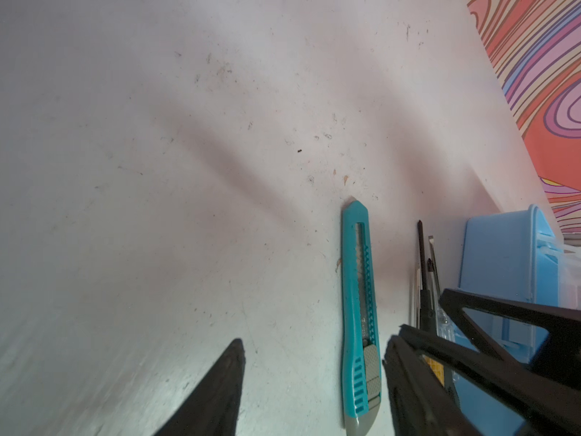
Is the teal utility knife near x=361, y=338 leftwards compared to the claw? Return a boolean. false
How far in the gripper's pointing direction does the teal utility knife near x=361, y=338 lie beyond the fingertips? 6.0 cm
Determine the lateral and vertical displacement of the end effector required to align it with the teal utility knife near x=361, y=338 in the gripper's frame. right: 3.6 cm, then down: 6.9 cm
